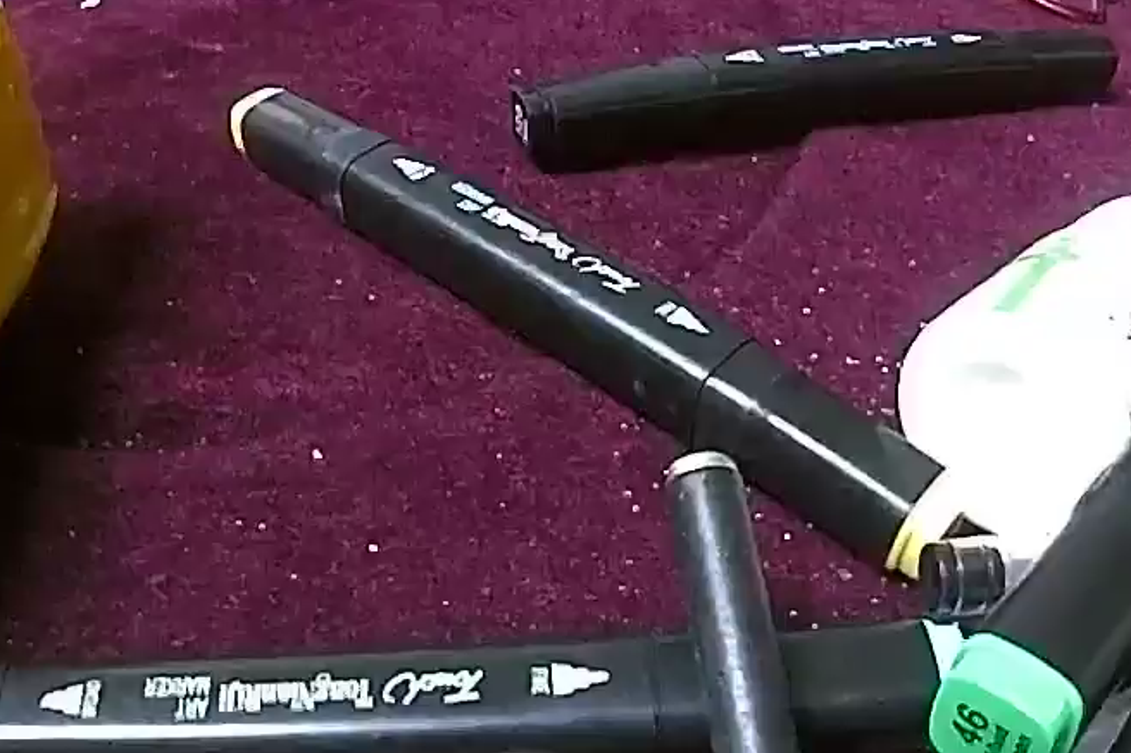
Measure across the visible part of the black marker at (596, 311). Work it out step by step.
True size ~ 1.6 cm
Endpoints: (564, 363), (624, 269)
Size in the image = sqrt((624 - 564)**2 + (363 - 269)**2) = 112 px
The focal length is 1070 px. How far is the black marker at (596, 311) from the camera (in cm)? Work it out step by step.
Distance from the camera = focal length * true size / size in the image = 1070 * 1.6 / 112 = 15.3 cm
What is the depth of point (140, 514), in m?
0.138
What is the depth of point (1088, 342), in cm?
11.7
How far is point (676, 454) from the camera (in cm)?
14.4
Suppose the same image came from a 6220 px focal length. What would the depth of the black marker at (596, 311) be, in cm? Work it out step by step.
Distance from the camera = focal length * true size / size in the image = 6220 * 1.6 / 112 = 88.9 cm
